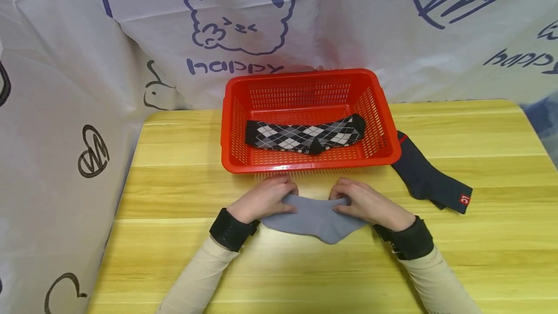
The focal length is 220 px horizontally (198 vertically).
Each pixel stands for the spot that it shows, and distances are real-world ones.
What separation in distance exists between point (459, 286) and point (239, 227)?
36.5 cm

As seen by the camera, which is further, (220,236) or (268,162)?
(268,162)

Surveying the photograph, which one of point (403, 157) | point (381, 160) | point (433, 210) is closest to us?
point (381, 160)

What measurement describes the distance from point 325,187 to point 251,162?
186 mm

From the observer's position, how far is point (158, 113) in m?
0.614

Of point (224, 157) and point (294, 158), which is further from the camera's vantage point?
point (294, 158)

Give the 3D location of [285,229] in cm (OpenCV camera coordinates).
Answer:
(1.1, 16.9, 46.5)

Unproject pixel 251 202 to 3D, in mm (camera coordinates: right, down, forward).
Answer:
(-53, 90, 395)

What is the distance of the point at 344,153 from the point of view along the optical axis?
0.540 meters

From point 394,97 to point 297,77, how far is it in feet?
0.881

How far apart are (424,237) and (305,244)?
0.215 metres

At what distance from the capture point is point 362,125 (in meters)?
0.519

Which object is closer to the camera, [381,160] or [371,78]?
[381,160]

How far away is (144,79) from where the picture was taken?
0.501 metres

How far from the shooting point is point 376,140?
0.482 meters

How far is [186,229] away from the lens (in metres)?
0.475

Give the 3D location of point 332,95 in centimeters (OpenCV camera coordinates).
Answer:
(13.5, -18.0, 57.5)

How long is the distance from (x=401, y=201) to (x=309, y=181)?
0.211 m

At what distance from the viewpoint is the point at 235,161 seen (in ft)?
1.504

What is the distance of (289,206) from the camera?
17.65 inches

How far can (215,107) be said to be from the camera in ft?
2.005

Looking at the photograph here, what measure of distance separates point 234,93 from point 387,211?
0.422 m

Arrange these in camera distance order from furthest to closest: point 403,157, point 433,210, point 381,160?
point 403,157 → point 433,210 → point 381,160
